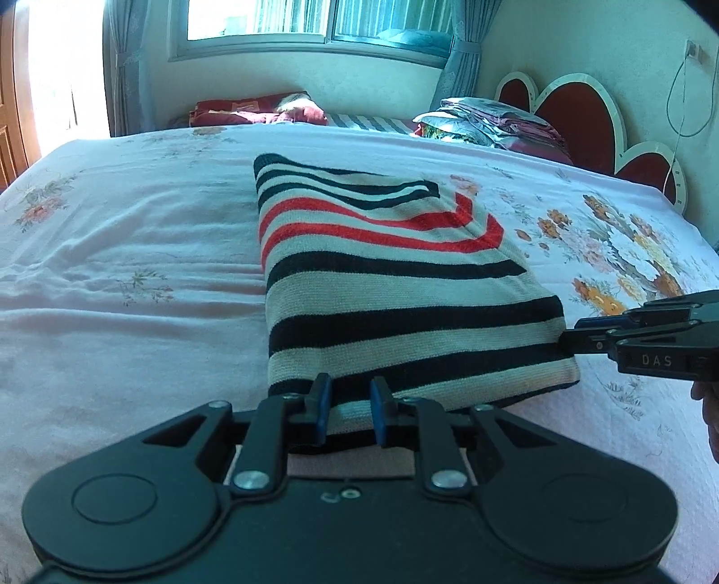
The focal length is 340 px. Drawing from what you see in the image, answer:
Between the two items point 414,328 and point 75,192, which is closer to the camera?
point 414,328

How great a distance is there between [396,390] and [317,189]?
0.651 ft

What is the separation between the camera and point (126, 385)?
17.4 cm

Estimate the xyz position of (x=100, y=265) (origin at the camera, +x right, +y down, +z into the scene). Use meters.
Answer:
(-0.228, -0.036, 0.240)

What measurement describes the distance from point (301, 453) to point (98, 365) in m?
0.15

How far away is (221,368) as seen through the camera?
7.87 inches

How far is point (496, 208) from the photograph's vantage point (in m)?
0.44

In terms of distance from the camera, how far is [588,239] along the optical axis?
0.43 metres

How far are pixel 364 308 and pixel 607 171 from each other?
66.67 inches

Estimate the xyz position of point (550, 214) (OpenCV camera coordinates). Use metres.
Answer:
(0.324, -0.148, 0.465)

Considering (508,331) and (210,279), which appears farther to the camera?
(210,279)

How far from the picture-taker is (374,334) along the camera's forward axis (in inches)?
7.32

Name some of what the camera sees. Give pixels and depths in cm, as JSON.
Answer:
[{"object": "red headboard", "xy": [580, 117], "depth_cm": 122.9}, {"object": "folded sweater", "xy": [396, 288], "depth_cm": 21.2}]

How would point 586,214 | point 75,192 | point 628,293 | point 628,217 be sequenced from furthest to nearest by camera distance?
point 628,217 → point 586,214 → point 628,293 → point 75,192

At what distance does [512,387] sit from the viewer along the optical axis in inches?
7.34

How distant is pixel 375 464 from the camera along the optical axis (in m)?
0.17

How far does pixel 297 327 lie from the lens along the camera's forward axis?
0.594 feet

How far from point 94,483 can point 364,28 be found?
2303 mm
